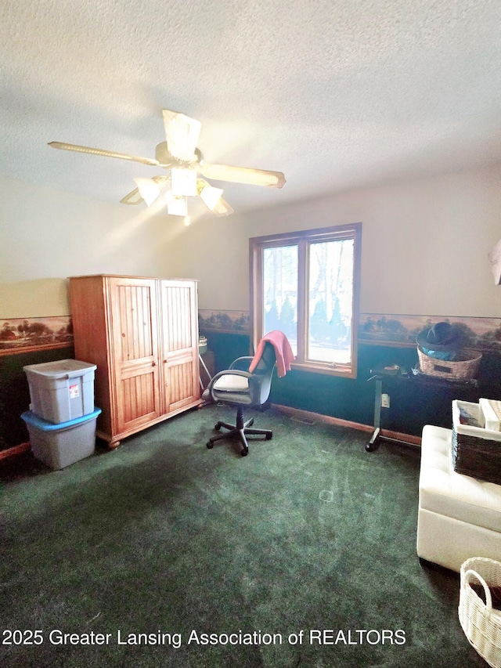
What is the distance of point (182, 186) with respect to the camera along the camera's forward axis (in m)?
1.65

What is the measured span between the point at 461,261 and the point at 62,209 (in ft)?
12.5

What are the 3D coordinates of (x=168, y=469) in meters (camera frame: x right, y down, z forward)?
(-0.68, 1.13, 2.45)

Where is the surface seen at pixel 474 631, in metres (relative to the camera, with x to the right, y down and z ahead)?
(0.90, 1.20, 1.18)

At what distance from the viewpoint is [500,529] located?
54.6 inches

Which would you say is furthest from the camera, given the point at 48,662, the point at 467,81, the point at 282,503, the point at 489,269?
the point at 489,269

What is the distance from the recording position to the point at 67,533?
5.89 feet

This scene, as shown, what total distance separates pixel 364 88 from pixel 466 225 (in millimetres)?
1654

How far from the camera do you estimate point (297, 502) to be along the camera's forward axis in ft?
6.75

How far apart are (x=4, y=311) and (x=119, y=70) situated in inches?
91.1

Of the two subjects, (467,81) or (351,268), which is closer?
(467,81)

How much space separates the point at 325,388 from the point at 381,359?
0.71m

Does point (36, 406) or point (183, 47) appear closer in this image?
point (183, 47)

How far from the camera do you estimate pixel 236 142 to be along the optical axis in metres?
1.97

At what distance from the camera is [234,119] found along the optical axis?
171 centimetres

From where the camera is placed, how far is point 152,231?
12.9 feet

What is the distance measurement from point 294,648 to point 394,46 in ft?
8.28

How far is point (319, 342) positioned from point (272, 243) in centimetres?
134

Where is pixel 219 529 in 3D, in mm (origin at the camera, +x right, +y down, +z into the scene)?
(-192, 1213, 1816)

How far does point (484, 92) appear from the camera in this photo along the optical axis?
1.48m

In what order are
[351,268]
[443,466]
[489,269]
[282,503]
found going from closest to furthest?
[443,466] → [282,503] → [489,269] → [351,268]

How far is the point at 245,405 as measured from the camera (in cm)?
271

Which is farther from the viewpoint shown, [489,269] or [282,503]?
[489,269]
